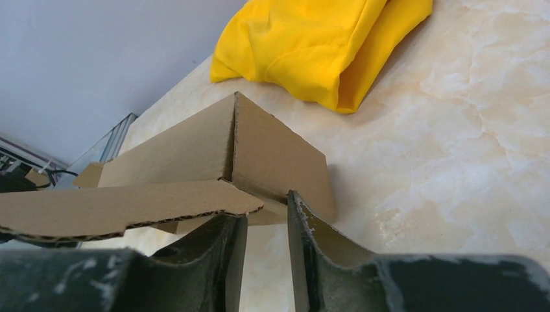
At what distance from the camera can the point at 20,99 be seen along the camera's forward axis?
0.621 meters

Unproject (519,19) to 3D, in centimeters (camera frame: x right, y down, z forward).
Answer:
(16.1, -9.1, 18.2)

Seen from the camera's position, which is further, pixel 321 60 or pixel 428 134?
pixel 321 60

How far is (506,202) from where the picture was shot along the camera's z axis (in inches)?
5.27

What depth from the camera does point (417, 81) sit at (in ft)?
0.675

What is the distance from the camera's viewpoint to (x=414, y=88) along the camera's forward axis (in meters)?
0.204

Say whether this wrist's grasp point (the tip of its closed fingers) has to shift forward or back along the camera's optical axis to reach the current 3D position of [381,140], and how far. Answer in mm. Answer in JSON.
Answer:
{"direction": "forward", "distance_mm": 48}

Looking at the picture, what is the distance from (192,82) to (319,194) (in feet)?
1.392

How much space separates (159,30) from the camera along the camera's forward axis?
55.5 centimetres

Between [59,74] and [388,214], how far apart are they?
2.337 ft

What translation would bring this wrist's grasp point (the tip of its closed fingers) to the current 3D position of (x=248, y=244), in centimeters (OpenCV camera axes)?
(-1.7, 4.7, 7.2)

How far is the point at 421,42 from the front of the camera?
0.224 m

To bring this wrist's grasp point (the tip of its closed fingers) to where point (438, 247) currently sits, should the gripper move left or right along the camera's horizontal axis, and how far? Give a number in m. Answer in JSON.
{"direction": "right", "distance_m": 0.087}

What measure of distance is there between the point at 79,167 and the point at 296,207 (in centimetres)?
77.8

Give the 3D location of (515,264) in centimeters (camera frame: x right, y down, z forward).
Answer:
(2.9, 1.3, 3.3)

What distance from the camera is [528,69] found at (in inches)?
6.35

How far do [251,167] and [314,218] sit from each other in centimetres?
4.7

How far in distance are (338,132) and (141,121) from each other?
50.4cm

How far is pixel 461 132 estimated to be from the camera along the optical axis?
16.5 centimetres

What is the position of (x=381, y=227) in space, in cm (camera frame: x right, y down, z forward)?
(6.2, 4.1, 16.5)

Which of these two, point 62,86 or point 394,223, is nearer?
point 394,223

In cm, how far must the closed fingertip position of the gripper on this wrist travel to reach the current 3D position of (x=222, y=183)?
3.2

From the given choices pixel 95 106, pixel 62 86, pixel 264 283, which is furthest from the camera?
pixel 95 106

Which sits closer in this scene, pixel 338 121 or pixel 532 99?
pixel 532 99

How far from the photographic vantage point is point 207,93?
1.469 ft

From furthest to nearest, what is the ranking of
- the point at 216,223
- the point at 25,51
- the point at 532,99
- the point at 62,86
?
the point at 62,86, the point at 25,51, the point at 532,99, the point at 216,223

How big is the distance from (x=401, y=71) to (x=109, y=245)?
396 mm
